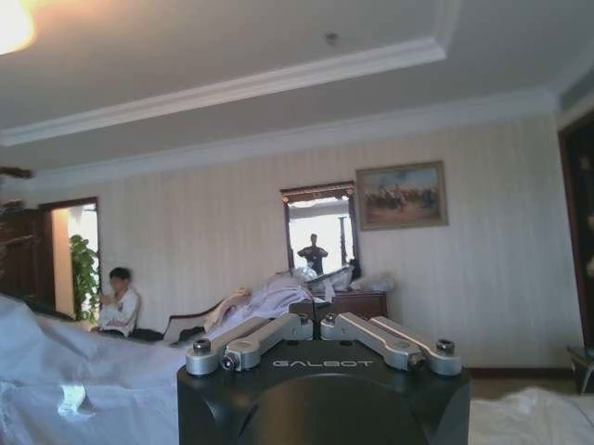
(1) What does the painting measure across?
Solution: It's about 0.81 m across.
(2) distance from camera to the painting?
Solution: Looks like 3.48 m.
